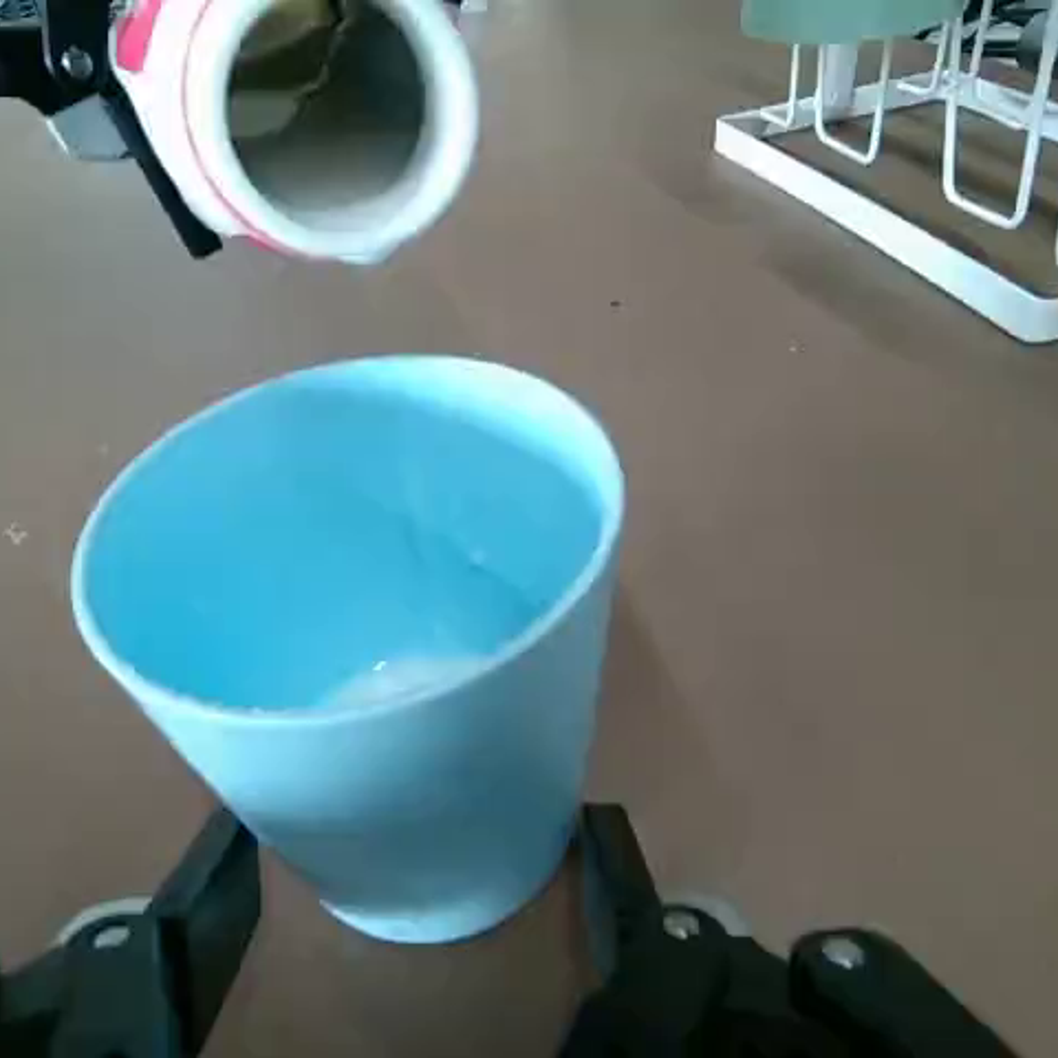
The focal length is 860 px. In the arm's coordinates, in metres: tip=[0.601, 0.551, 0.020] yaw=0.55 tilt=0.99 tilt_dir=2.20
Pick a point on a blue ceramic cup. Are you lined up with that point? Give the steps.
Blue ceramic cup: pixel (344, 583)
Spot straight below the gripper: (436, 868)
Gap right in the picture: about -0.012 m
Gap up in the picture: about 0.036 m
Picture right, in the arm's axes = (cos(yaw), sin(yaw)) = (cos(0.55), sin(0.55)) = (0.853, 0.523)
Picture up, in the arm's axes = (-sin(yaw), cos(yaw)) = (-0.523, 0.853)
Move = gap right * picture right + gap up * picture up = -0.012 * (0.853, 0.523) + 0.036 * (-0.523, 0.853) = (-0.029, 0.024) m
Target = tip + move = (0.601, 0.551) + (-0.029, 0.024) = (0.572, 0.575) m
Length of the move = sqrt((-0.029)^2 + 0.024^2) = 0.038 m
Lined up (within 0.02 m)? 0.038 >= 0.02, so no
